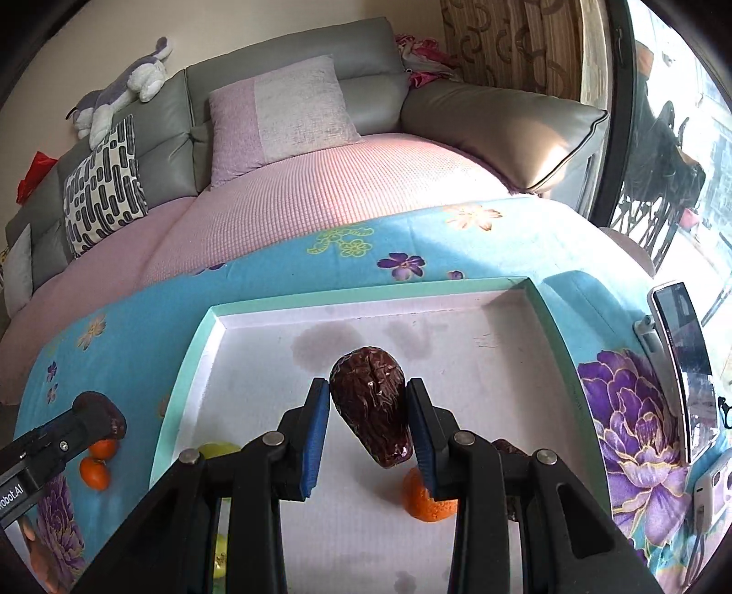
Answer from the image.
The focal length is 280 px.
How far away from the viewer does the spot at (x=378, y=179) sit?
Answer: 17.0 in
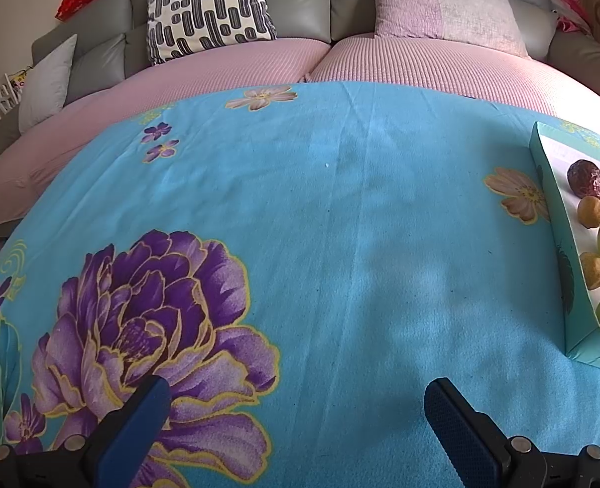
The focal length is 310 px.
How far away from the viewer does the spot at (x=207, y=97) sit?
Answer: 15.1 in
